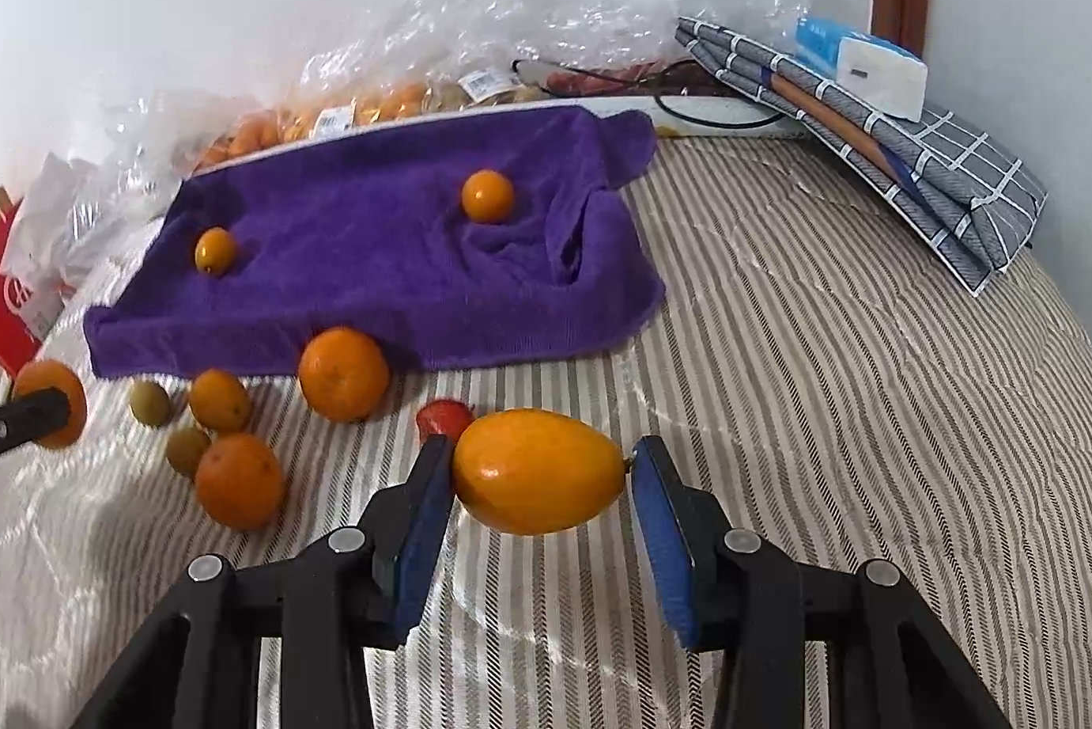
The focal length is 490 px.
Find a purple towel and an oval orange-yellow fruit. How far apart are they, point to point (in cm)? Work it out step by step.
Purple towel: at (357, 233), depth ≈ 30.4 cm
Oval orange-yellow fruit: at (532, 472), depth ≈ 10.5 cm
Difference across the image ≈ 15.2 cm
Depth difference = 30.4 - 10.5 = 19.9 cm
Distance = √(difference across the image² + depth difference²) = √(15.2² + 19.9²) = 25.0 cm
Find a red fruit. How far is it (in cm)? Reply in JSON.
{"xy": [448, 419], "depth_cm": 18.1}
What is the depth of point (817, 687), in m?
0.107
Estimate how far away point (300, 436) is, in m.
0.204
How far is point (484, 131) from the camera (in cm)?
34.3
